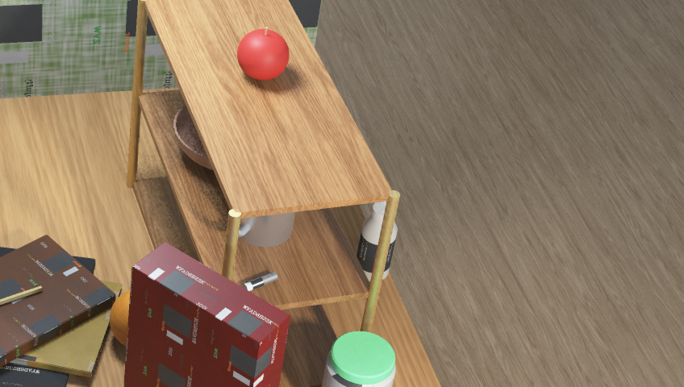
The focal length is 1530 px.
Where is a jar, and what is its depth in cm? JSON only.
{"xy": [360, 361], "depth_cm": 179.4}
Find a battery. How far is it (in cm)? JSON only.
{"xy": [260, 281], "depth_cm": 180.3}
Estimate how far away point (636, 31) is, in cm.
392.7
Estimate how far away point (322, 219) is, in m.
1.92
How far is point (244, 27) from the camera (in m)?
1.95
